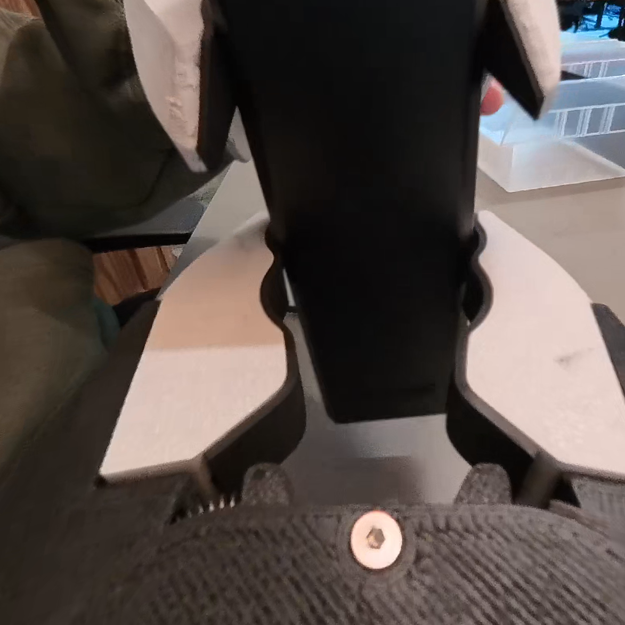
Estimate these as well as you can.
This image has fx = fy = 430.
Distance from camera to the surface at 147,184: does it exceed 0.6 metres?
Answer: no
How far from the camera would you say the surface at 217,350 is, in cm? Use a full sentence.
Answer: Measured from the camera, the surface at 217,350 is 8.5 centimetres away.
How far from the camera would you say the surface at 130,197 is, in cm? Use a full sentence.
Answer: Along the camera's viewing axis, the surface at 130,197 is 29.9 centimetres out.
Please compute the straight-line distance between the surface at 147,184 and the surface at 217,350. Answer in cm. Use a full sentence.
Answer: The Euclidean distance from the surface at 147,184 to the surface at 217,350 measures 24.5 centimetres.
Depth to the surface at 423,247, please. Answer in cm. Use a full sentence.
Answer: From where the picture was taken, the surface at 423,247 is about 10.2 centimetres away.
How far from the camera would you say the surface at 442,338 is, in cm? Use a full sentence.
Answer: In camera coordinates, the surface at 442,338 has a depth of 12.2 centimetres.
